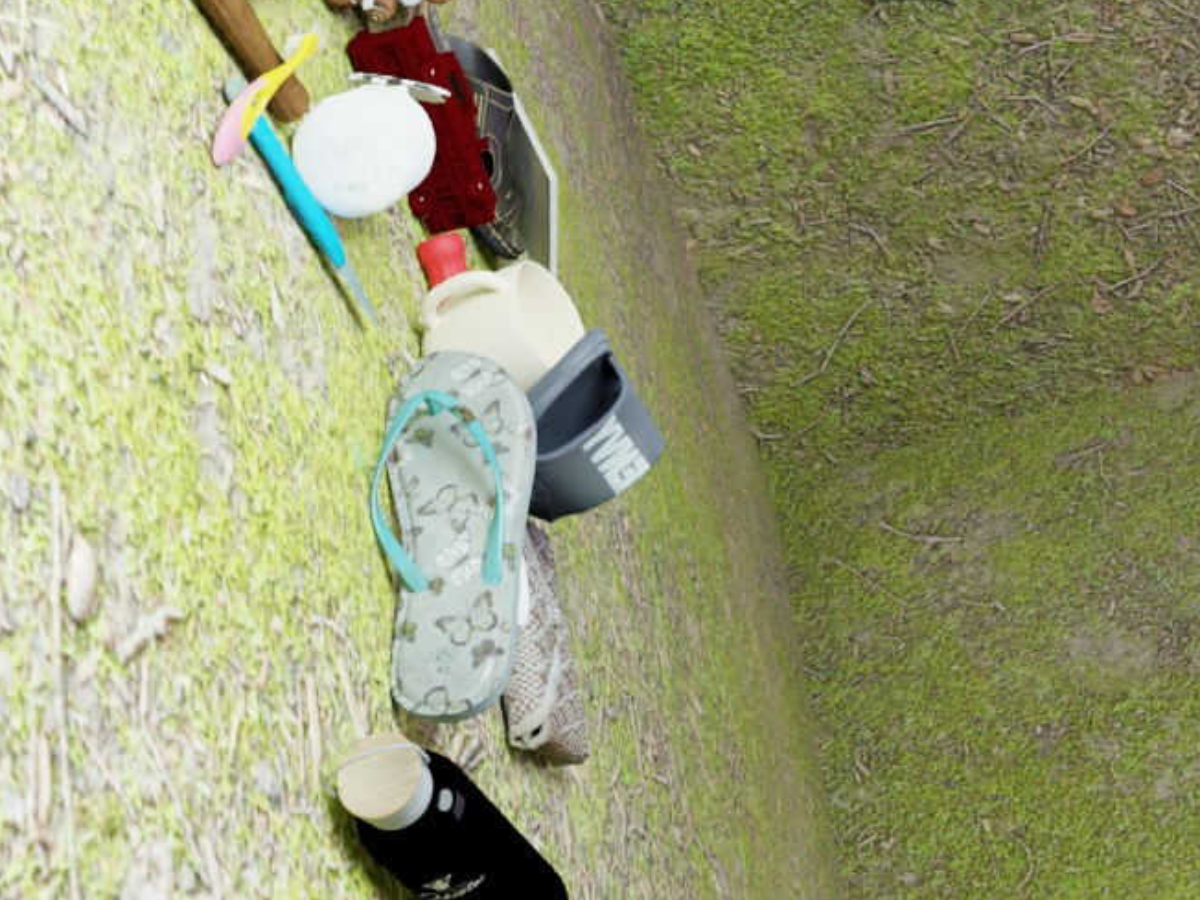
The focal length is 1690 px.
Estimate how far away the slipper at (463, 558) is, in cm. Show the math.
Edges: (464, 351), (428, 720)
Real span across the view ≈ 22.0 cm
Span in pixels = sqrt((464 - 428)^2 + (720 - 351)^2) = 371 px
Distance from the camera = focal length * real span / span in pixels = 1690 * 22.0 / 371 = 100.2 cm
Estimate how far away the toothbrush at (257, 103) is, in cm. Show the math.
Edges: (313, 32), (213, 162)
Real span across the view ≈ 9.3 cm
Span in pixels = sqrt((313 - 213)^2 + (162 - 32)^2) = 164 px
Distance from the camera = focal length * real span / span in pixels = 1690 * 9.3 / 164 = 95.8 cm
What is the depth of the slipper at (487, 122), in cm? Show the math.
Edges: (464, 38), (513, 259)
Real span across the view ≈ 19.9 cm
Span in pixels = sqrt((513 - 464)^2 + (259 - 38)^2) = 226 px
Distance from the camera = focal length * real span / span in pixels = 1690 * 19.9 / 226 = 148.8 cm
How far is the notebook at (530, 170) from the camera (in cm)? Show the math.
Edges: (517, 86), (543, 266)
Real span across the view ≈ 16.6 cm
Span in pixels = sqrt((543 - 517)^2 + (266 - 86)^2) = 182 px
Distance from the camera = focal length * real span / span in pixels = 1690 * 16.6 / 182 = 154.1 cm
